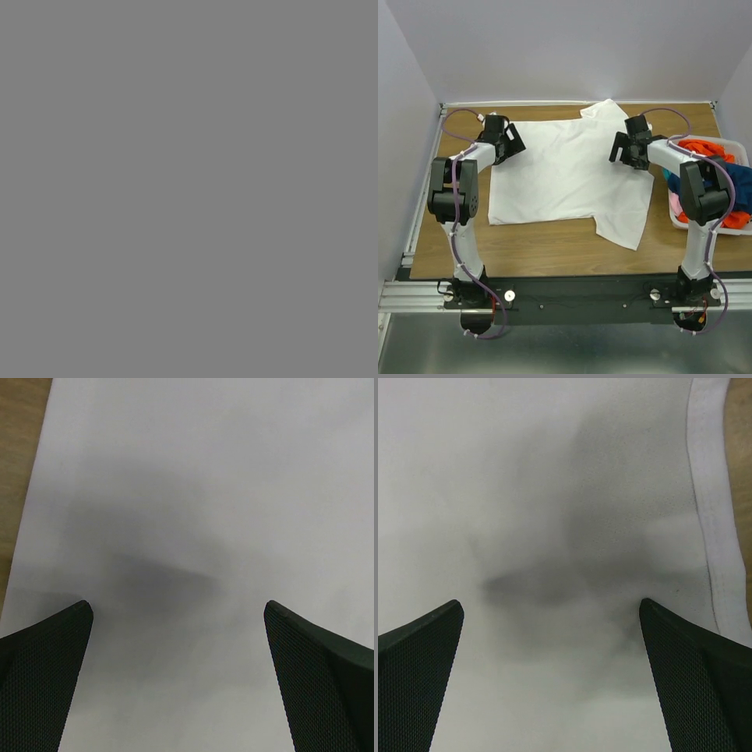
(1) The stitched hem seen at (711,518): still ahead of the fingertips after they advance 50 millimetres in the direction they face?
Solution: No.
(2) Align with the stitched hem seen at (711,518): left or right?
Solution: Right.
